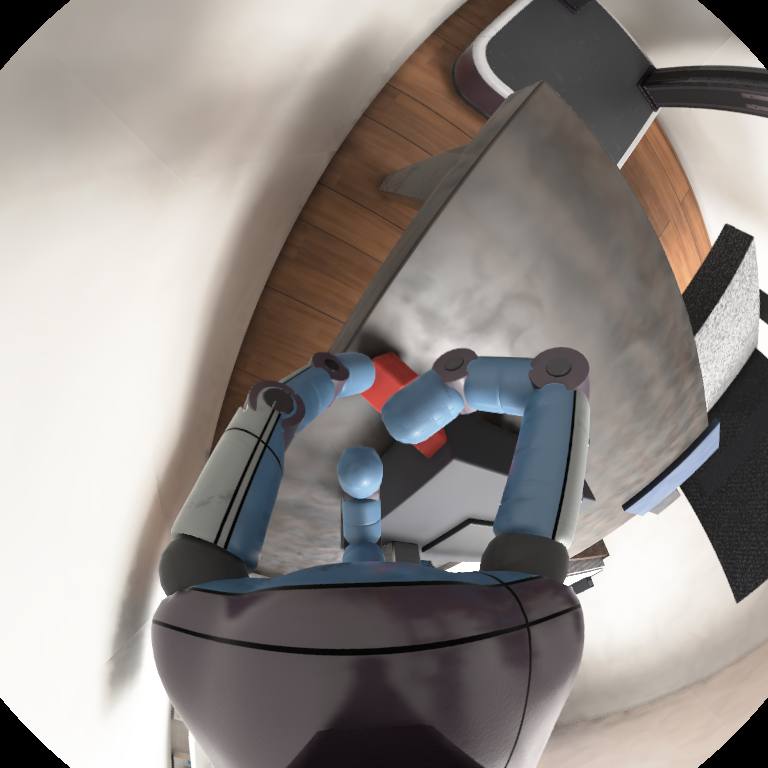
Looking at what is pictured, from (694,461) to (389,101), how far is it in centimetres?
110.0

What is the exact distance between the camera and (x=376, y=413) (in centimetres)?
19.4

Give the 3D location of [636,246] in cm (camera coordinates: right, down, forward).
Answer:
(16.1, -8.7, 12.7)

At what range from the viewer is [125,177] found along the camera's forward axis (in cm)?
8.0

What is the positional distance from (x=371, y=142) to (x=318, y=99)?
0.488 metres

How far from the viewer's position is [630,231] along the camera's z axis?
0.122 meters

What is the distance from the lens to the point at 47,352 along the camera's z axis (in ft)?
0.253

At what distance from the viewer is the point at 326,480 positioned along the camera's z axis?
237 mm

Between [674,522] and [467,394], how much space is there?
4348 millimetres

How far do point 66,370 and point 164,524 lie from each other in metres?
0.648

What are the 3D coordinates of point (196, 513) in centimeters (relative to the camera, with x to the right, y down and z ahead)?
(-3.6, 2.5, 4.6)

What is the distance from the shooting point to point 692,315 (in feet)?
1.198

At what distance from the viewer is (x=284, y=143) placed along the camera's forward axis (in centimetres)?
26.7

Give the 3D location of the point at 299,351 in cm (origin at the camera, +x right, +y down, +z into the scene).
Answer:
(-29.9, -11.5, 102.5)

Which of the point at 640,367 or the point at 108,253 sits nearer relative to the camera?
the point at 108,253

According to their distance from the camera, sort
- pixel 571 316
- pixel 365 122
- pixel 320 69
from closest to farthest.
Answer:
1. pixel 571 316
2. pixel 320 69
3. pixel 365 122

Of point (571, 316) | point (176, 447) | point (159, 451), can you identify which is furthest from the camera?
point (176, 447)

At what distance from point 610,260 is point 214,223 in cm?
33.1

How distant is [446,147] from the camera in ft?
2.116

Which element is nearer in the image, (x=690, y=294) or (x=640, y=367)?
(x=640, y=367)

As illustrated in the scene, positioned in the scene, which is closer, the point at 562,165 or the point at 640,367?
the point at 562,165

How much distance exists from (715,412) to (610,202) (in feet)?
3.267

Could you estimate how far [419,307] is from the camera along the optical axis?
15.1cm
